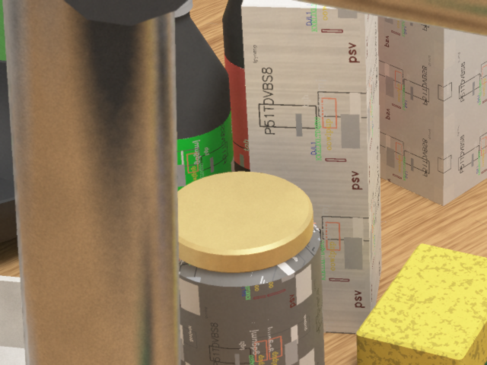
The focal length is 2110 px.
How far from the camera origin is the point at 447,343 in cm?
120.6

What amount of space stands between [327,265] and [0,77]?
1.077ft

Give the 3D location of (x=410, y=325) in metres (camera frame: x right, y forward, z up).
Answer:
(0.097, 1.222, -0.083)

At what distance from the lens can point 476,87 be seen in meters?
1.38

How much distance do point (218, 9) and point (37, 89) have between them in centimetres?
86.9

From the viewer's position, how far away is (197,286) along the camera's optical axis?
3.726 feet

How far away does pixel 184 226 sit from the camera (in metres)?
1.14

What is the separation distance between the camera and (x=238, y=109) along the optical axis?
4.445 ft

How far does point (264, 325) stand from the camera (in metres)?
1.14

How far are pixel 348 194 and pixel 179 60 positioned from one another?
0.13m

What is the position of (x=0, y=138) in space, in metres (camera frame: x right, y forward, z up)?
(-0.169, 1.468, 0.031)

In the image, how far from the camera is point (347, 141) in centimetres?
121.0

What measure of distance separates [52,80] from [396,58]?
2.000ft

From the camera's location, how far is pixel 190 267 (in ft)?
3.73

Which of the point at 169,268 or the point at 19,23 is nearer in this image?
the point at 19,23

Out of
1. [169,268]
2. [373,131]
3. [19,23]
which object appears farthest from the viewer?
[373,131]

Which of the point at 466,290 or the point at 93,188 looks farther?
the point at 466,290
